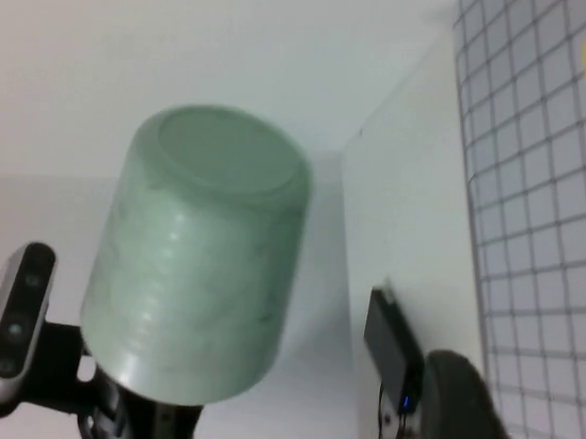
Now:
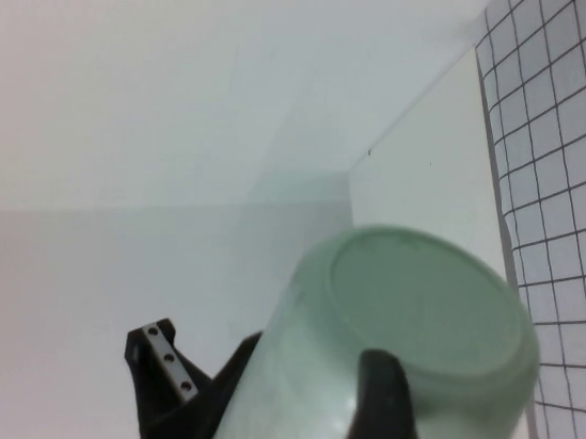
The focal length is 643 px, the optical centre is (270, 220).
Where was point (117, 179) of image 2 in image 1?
[120, 148]
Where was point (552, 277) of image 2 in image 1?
[504, 237]
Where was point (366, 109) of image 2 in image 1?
[355, 88]
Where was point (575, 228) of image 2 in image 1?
[524, 191]
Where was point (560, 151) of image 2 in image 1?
[515, 122]
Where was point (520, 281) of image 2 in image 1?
[479, 244]
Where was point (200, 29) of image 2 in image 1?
[197, 2]
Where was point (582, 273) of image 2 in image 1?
[527, 231]
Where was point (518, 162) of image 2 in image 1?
[481, 134]
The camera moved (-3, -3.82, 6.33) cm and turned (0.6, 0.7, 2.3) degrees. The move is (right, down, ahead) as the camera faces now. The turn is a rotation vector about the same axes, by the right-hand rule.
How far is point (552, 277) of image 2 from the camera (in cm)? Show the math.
Match in image 1: (504, 237)
Lens distortion: small
Corrected for the turn = (504, 237) rotated by (-0.6, -0.7, -2.3) degrees = (496, 234)
Disparity in x = 496 - 552 = -56 px
Pixels from centre = 496 - 270 = 226 px
Depth = (focal length * move right - pixels from centre * move ahead) / disparity = (643 * (-3) - 226 * 6.33) / (-56) = (-1929 - 1430.58) / (-56) = -3359.58 / (-56) = 60.0 cm
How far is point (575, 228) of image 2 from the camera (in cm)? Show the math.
Match in image 1: (524, 191)
Lens distortion: small
Corrected for the turn = (524, 191) rotated by (-0.6, -0.7, -2.3) degrees = (514, 188)
Disparity in x = 514 - 575 = -61 px
Pixels from centre = 514 - 270 = 244 px
Depth = (focal length * move right - pixels from centre * move ahead) / disparity = (643 * (-3) - 244 * 6.33) / (-61) = (-1929 - 1544.52) / (-61) = -3473.52 / (-61) = 56.9 cm
